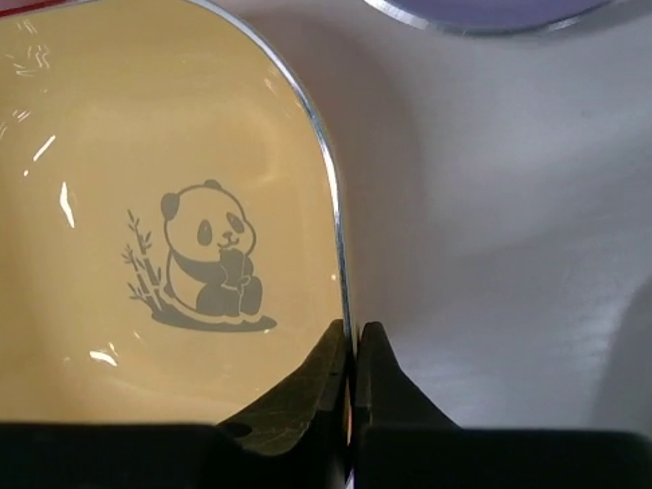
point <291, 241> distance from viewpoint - 16.3 centimeters
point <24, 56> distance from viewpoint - 16.5 centimeters
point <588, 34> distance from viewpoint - 13.7 centimeters
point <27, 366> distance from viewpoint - 19.0 centimeters
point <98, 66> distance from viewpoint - 16.6 centimeters
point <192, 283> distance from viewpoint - 17.7 centimeters
